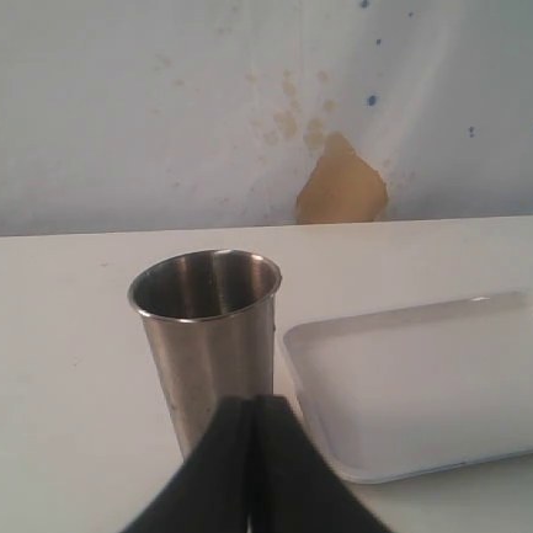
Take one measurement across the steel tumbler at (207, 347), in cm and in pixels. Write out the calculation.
Real size ≈ 6.9 cm
Endpoints: (156, 365), (273, 324)
Apparent size = √((273 - 156)² + (365 - 324)²) = 124 px
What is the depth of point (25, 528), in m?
0.337
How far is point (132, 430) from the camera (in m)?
0.403
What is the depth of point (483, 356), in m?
0.452
